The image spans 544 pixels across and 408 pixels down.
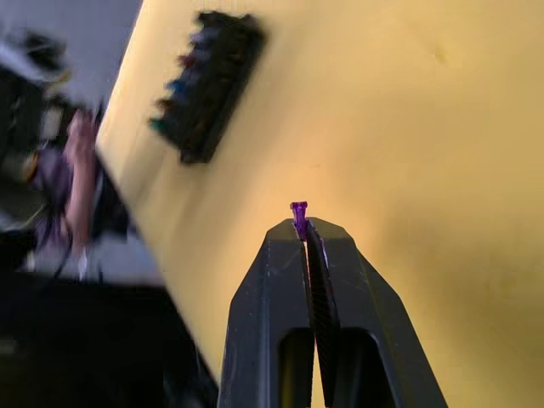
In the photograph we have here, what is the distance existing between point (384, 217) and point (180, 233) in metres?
0.17

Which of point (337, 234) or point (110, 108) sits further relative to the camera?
point (110, 108)

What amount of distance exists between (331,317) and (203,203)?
18.2 centimetres

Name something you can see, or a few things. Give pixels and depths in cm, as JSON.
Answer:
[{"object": "fuse box", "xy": [208, 81], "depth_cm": 20.5}]

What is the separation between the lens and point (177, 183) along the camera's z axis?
10.73 inches

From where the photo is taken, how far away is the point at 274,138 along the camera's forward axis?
18.8 cm

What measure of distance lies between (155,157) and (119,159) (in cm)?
14.0

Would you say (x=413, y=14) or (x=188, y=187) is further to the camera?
(x=188, y=187)

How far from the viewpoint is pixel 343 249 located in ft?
0.24

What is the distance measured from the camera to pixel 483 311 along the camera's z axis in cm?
9.4

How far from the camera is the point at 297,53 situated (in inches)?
7.45

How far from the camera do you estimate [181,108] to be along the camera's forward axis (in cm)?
20.9

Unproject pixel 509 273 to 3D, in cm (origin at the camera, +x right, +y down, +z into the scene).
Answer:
(6.6, 2.1, 9.2)

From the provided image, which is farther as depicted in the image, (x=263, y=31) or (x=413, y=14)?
(x=263, y=31)

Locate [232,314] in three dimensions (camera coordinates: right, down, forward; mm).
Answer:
(-8, 23, 66)

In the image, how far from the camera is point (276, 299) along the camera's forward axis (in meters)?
0.06

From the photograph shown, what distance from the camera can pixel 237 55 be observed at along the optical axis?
0.21m
